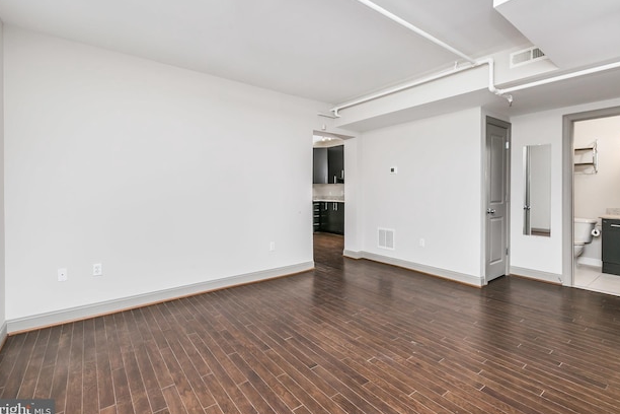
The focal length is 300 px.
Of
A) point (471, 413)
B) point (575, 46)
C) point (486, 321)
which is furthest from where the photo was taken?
point (486, 321)

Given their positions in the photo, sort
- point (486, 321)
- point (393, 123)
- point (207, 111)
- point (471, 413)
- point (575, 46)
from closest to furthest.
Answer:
point (471, 413) < point (575, 46) < point (486, 321) < point (207, 111) < point (393, 123)

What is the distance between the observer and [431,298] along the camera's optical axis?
11.8ft

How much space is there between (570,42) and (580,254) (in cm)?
424

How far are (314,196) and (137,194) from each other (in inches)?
251

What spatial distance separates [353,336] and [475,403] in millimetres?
1045

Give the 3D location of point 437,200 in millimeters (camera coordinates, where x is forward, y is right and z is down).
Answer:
(4564, 1904, -100)

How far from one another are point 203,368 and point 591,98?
5000mm

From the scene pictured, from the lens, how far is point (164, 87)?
3.49 meters

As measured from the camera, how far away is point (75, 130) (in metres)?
2.96

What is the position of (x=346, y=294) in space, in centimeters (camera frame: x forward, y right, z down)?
(376, 46, 108)

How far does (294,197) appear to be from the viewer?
474 cm

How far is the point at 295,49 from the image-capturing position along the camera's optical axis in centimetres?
312

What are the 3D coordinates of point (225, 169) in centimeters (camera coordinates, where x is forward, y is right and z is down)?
(400, -111, -49)

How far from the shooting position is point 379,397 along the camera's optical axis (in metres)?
1.87

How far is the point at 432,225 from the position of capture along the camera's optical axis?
464cm

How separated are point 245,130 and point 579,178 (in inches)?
221

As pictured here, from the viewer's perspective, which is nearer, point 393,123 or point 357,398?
point 357,398

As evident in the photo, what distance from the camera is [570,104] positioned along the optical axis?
12.7ft

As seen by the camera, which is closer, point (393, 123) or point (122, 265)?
point (122, 265)

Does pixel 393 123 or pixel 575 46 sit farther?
pixel 393 123

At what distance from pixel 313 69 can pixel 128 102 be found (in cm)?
210

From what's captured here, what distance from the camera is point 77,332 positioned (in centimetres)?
275
